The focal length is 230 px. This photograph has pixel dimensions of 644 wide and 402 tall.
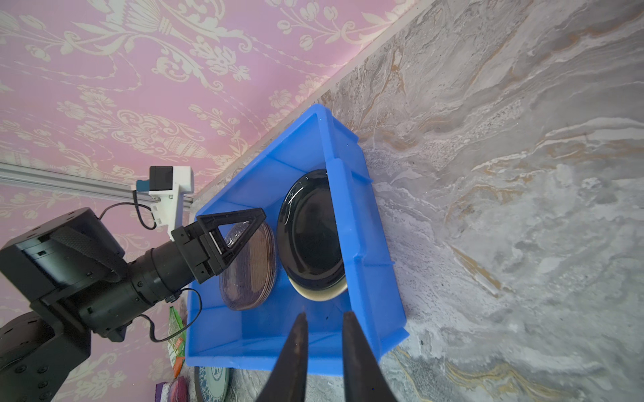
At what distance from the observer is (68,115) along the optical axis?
17.31 inches

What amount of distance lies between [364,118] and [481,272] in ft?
0.748

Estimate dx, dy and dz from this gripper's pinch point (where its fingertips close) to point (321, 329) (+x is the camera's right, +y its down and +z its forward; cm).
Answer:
(-0.2, 11.9, 21.2)

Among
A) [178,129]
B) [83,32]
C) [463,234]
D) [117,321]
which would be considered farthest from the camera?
[178,129]

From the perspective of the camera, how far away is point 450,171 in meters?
0.239

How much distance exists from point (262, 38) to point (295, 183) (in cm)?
21.4

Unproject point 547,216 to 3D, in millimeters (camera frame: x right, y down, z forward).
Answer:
(181, 16, 182)

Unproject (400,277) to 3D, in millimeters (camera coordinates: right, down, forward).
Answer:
(87, 86, 253)

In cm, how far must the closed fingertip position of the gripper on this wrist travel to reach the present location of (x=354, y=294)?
9.1

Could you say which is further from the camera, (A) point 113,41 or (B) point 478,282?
(A) point 113,41

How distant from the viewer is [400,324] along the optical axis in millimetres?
226

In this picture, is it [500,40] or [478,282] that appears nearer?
[478,282]

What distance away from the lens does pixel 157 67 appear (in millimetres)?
369

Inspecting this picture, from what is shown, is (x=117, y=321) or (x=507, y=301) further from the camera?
(x=117, y=321)

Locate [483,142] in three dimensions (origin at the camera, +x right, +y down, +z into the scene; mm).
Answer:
(158, -50, 223)

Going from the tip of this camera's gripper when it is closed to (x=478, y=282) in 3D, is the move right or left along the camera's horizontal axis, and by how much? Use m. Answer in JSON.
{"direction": "right", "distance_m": 0.142}

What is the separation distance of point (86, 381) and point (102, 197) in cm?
45.0

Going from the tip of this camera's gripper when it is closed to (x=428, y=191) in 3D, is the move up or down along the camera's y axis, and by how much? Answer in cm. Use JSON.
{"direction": "up", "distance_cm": 5.5}

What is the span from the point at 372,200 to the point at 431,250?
83 millimetres

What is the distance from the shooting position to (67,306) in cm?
22.5

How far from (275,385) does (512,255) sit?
0.219 metres

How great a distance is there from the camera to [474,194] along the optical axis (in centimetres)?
22.0

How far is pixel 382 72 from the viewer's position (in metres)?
0.323

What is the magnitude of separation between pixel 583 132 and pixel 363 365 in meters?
0.242

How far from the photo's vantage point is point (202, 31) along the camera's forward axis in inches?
12.88

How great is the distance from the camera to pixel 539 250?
0.182 m

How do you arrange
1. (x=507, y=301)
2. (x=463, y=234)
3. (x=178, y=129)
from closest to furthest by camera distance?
1. (x=507, y=301)
2. (x=463, y=234)
3. (x=178, y=129)
